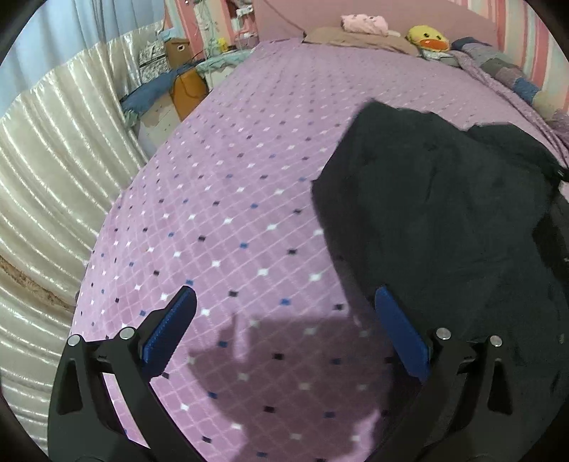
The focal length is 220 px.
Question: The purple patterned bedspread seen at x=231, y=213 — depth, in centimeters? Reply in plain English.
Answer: The camera is separated from the purple patterned bedspread seen at x=231, y=213 by 28.5 cm.

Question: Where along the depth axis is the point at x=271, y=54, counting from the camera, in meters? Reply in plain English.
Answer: The point at x=271, y=54 appears at a camera distance of 0.802 m.

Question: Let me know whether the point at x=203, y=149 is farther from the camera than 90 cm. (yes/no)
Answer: no

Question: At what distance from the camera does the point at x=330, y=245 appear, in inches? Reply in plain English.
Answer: The point at x=330, y=245 sits 9.3 in from the camera.

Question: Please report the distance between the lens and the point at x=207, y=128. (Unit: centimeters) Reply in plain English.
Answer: The point at x=207, y=128 has a depth from the camera of 43.4 cm.

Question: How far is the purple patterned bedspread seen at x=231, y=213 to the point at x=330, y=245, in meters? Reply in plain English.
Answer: The distance from the purple patterned bedspread seen at x=231, y=213 to the point at x=330, y=245 is 0.136 m.

